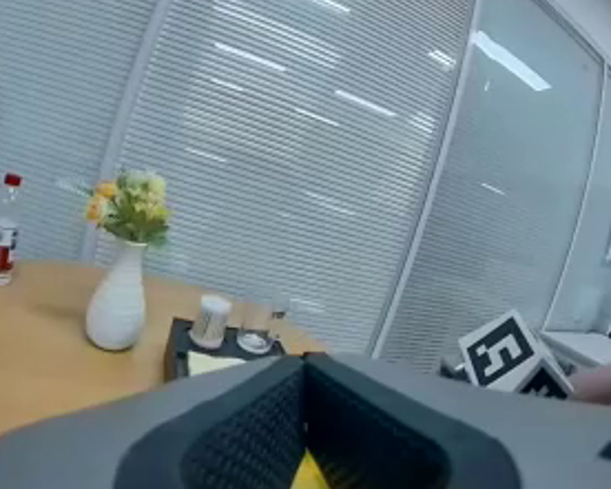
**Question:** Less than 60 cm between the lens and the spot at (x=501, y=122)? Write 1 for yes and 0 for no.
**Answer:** 0

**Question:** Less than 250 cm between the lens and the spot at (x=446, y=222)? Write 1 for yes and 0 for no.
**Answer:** 1

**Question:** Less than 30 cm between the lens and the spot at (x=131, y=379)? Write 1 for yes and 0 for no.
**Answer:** 0

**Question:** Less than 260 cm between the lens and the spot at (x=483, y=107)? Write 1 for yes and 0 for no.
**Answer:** 1

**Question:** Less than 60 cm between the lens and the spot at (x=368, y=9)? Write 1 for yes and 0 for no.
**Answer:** 0

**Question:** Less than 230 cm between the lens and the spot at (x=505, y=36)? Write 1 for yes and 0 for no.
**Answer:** 1

